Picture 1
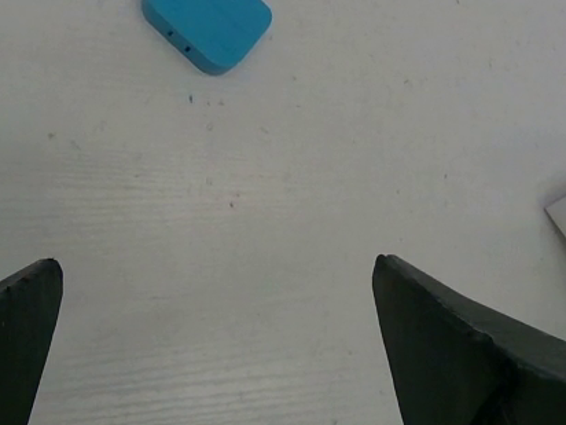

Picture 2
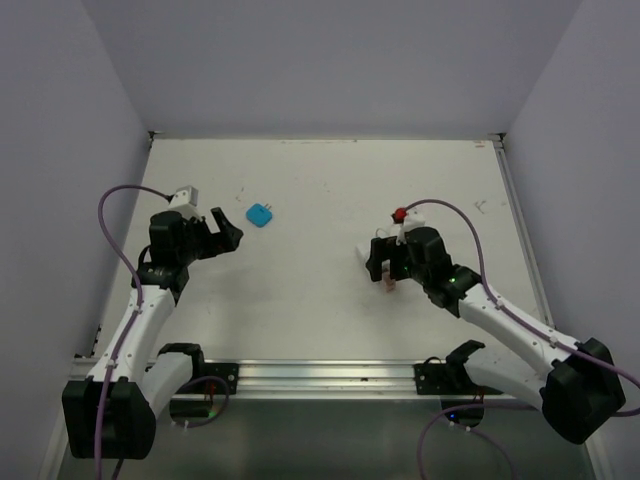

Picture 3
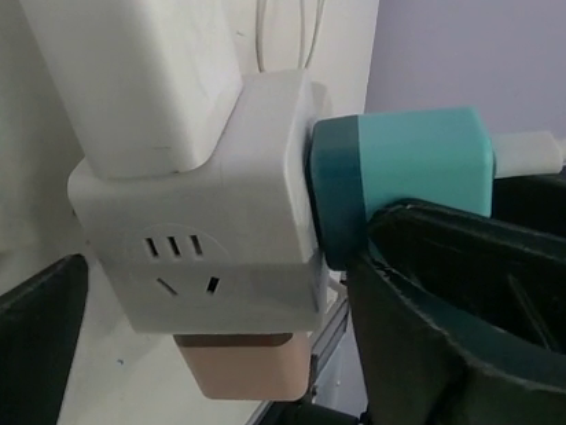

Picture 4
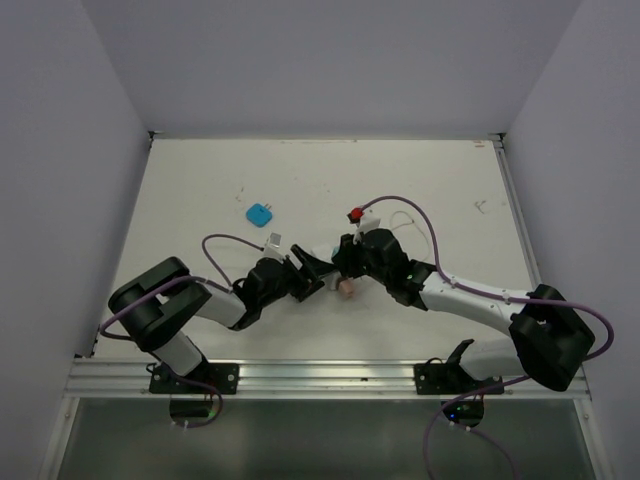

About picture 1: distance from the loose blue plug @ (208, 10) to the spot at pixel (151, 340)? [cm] 17.8 cm
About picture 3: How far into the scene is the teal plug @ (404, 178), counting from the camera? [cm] 13.5 cm
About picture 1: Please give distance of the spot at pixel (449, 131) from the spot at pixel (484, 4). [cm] 11.5 cm
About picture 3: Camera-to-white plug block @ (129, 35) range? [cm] 10.2 cm
